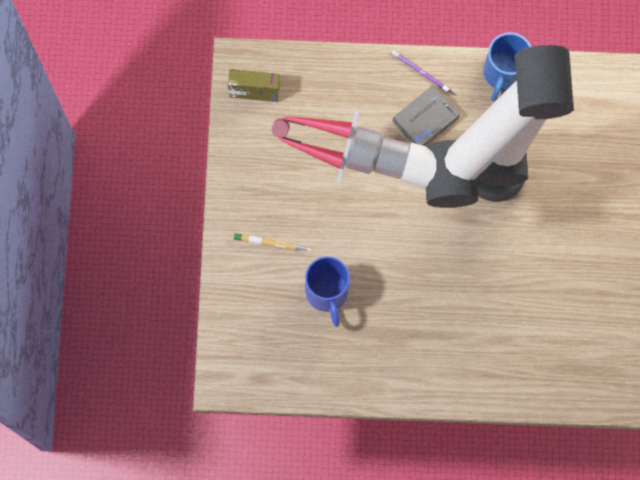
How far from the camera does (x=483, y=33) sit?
3.611m

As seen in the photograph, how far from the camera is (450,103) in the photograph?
2886 millimetres

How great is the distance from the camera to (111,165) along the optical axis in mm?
3540

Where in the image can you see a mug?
(503, 62)

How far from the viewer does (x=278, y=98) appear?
113.26 inches

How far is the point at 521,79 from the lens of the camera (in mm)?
2378

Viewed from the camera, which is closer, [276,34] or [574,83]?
[574,83]

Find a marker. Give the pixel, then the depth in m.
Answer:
(268,242), 2.817 m

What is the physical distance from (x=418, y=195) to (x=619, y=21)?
986mm

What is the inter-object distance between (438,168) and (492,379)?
435 millimetres

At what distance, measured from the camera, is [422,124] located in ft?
9.350

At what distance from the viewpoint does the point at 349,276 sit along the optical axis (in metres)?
2.711

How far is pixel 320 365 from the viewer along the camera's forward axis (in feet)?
9.125

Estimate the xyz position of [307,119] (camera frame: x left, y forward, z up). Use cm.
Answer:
(1.9, 254.2, 18.1)

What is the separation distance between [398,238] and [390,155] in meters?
0.329

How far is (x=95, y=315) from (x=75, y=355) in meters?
0.091

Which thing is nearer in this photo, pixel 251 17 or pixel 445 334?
pixel 445 334

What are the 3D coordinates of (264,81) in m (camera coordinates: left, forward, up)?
(0.092, 2.816, 0.264)
